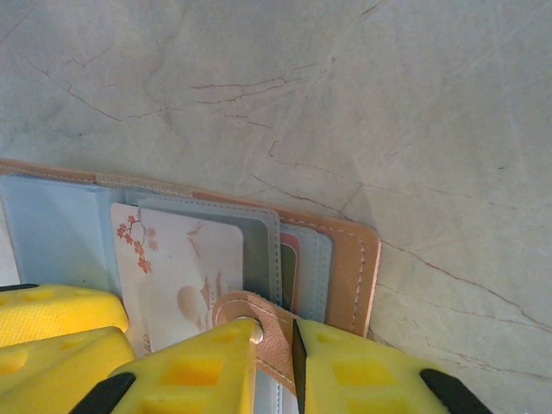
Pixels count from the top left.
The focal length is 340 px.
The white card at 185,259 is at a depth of 4.0 inches.
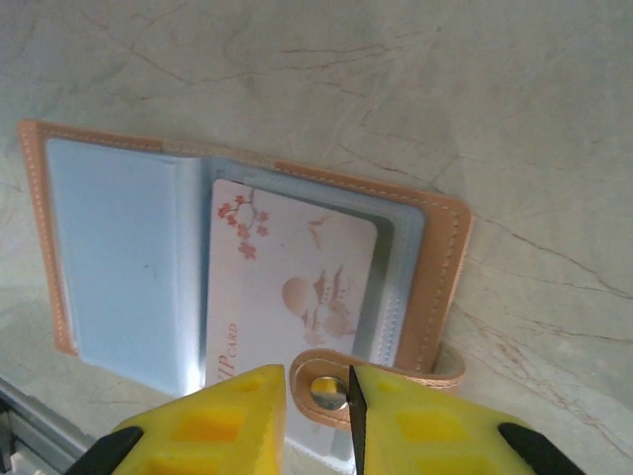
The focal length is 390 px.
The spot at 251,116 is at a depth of 4.8 inches.
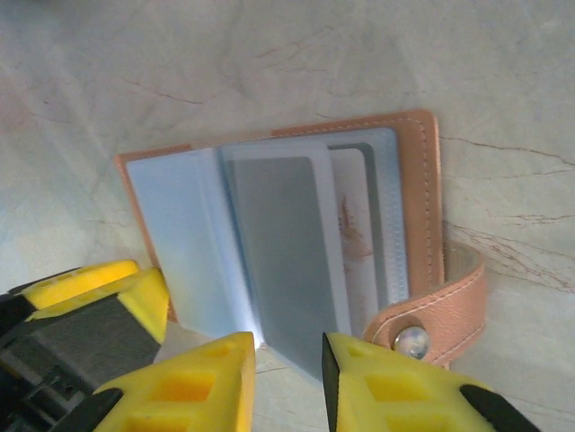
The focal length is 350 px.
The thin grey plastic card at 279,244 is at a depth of 5.1 inches.
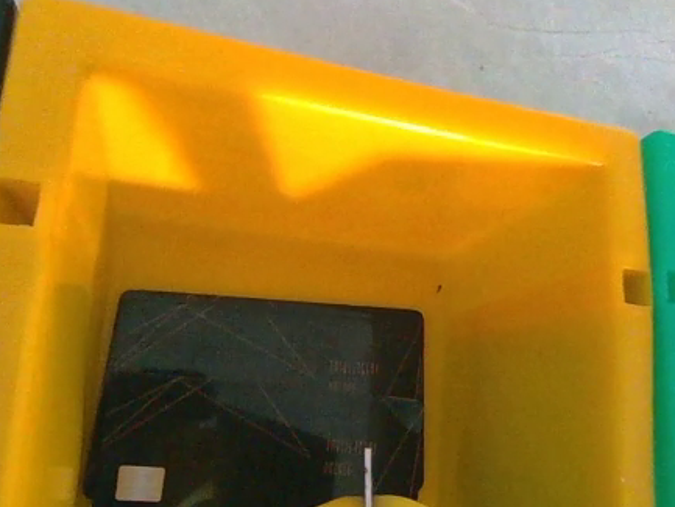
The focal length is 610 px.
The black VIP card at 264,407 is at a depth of 6.4 inches.
